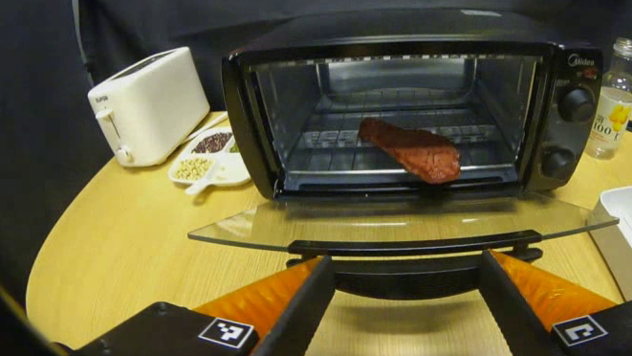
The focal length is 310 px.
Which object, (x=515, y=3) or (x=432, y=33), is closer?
(x=432, y=33)

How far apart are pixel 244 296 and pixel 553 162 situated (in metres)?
0.264

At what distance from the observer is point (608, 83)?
219 mm

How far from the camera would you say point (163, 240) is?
0.328 metres

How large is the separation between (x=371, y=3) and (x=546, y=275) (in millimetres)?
551

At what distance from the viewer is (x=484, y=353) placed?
0.542 ft

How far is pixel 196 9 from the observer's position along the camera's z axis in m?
0.513

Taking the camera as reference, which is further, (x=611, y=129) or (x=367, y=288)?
(x=611, y=129)

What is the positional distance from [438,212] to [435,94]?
0.222 meters

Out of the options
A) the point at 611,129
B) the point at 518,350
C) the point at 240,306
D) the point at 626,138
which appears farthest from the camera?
the point at 626,138

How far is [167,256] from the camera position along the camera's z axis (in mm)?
307

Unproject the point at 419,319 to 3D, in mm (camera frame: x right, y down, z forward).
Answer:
(70, 128, 207)

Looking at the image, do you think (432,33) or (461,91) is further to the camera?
(461,91)

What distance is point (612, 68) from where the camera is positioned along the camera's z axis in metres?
0.211

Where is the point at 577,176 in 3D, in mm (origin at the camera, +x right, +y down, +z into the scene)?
(306, 11, 267)

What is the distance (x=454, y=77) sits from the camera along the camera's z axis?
0.394 meters

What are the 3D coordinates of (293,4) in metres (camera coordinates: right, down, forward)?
(-0.066, -0.358, 0.489)

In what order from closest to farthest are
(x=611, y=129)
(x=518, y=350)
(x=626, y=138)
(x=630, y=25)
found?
1. (x=518, y=350)
2. (x=611, y=129)
3. (x=626, y=138)
4. (x=630, y=25)

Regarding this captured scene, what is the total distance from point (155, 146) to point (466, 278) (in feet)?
1.504

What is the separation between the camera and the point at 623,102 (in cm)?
20.9

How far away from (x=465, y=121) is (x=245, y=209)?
11.43 inches

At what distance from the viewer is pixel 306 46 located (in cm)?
20.3

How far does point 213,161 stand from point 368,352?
0.330 meters
